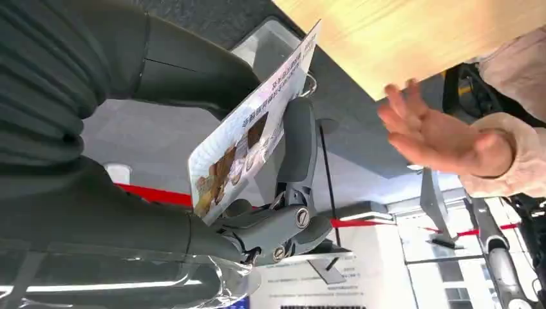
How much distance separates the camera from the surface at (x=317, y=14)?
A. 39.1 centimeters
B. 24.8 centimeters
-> A
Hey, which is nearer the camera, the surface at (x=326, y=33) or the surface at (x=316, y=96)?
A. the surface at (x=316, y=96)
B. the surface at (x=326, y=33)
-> B
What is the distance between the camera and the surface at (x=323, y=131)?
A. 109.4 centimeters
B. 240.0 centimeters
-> B
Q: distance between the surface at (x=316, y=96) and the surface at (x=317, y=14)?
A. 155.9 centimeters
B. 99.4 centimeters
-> A
